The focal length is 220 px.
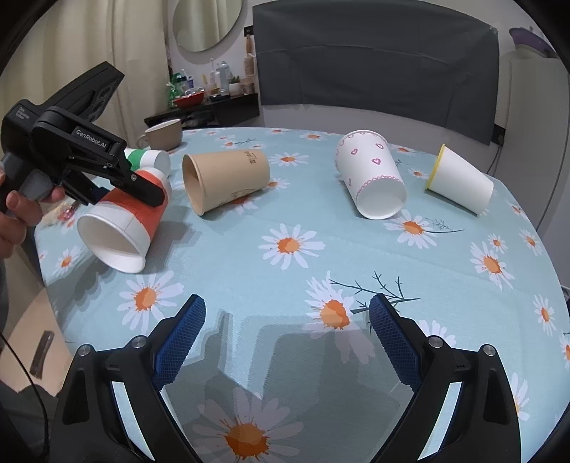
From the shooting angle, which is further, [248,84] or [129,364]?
[248,84]

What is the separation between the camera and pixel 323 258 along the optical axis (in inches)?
7.08

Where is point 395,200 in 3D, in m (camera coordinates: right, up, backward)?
(0.113, 0.037, -0.199)

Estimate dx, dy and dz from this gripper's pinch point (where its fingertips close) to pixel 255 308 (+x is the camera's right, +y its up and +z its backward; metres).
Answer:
(-0.021, -0.014, -0.018)

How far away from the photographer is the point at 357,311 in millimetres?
141

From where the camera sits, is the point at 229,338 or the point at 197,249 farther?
the point at 197,249

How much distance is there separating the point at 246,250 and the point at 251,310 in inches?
2.41

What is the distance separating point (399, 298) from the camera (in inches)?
5.68

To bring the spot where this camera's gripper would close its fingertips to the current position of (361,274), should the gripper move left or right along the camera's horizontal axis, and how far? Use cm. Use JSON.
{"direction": "right", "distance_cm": 6.0}

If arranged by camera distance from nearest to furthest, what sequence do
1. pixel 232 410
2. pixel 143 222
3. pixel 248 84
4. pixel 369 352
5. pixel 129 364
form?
pixel 129 364
pixel 232 410
pixel 369 352
pixel 143 222
pixel 248 84

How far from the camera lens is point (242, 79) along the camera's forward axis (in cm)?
94.5

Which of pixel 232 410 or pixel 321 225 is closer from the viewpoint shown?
pixel 232 410

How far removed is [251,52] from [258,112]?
366 mm

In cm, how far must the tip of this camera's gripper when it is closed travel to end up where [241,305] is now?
3.9

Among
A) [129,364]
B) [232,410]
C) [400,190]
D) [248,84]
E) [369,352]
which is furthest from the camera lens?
[248,84]

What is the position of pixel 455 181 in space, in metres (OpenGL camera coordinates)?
(0.220, 0.071, -0.211)

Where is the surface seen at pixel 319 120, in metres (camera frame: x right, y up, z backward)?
(0.171, 0.566, -0.941)

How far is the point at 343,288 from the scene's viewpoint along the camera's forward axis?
0.16m

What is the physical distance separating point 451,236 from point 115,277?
14.01 inches

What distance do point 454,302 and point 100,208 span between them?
0.967 feet

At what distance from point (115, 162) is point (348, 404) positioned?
21.5cm

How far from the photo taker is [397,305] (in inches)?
5.49

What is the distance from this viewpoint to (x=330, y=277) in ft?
0.54

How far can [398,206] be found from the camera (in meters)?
0.20

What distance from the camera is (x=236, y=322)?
13.9 centimetres

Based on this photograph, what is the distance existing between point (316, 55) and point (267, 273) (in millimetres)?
1031

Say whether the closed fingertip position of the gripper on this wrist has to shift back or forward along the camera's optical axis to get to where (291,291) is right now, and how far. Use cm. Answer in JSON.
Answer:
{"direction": "forward", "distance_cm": 2.8}
